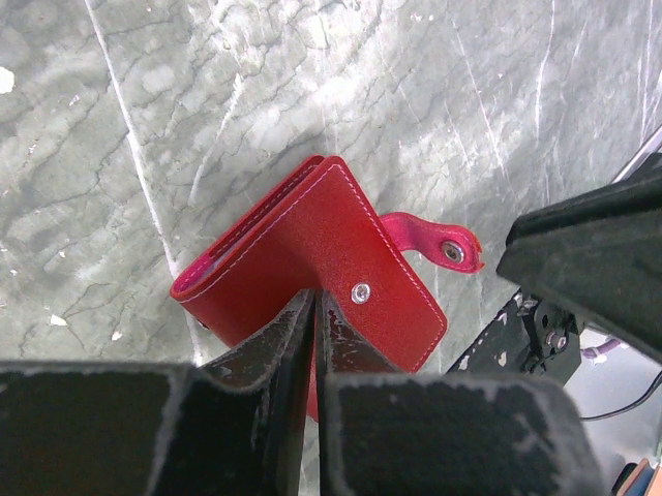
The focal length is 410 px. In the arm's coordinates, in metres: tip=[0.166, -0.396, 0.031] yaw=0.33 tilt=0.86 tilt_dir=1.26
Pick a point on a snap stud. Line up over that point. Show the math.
Snap stud: at (359, 295)
Spot straight below the gripper: (300, 285)
Offset right in the image ≈ 0.016 m
Offset up in the image ≈ -0.002 m
Image right, in the arm's axes = (cos(yaw), sin(yaw)) = (cos(0.33), sin(0.33)) = (0.946, 0.324)
Image up, in the arm's axes = (-sin(yaw), cos(yaw)) = (-0.324, 0.946)
Move = offset right × image right + offset up × image up = 0.016 × (0.946, 0.324) + (-0.002) × (-0.324, 0.946) = (0.016, 0.003) m
New position = tip + move = (0.166, -0.396) + (0.016, 0.003) = (0.182, -0.393) m
Length of the move = √(0.016² + 0.003²) = 0.016 m
Lined up to begin with (within 0.02 m)? 0.016 < 0.02, so yes
